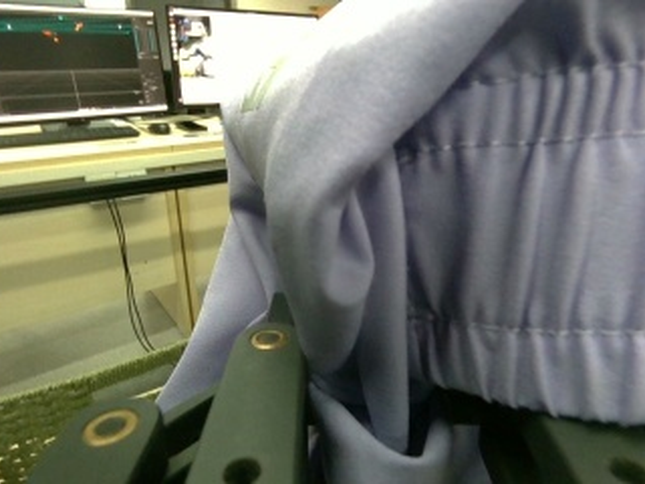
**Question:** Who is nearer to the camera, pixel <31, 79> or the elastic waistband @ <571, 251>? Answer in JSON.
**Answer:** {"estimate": "elastic waistband @ <571, 251>"}

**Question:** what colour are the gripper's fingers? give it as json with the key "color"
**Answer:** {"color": "dark green"}

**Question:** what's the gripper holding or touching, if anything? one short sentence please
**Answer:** it's touching a piece of light purple-blue fabric with a gathered, stitched band.

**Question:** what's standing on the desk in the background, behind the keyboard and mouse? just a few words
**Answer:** two monitors

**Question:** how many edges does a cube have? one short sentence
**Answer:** a cube has 12 edges.

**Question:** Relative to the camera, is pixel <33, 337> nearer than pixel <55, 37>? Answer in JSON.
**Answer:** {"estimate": false}

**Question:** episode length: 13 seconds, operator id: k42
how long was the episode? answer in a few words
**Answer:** 13 seconds

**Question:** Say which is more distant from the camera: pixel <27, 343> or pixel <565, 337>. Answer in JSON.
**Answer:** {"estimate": "pixel <27, 343>"}

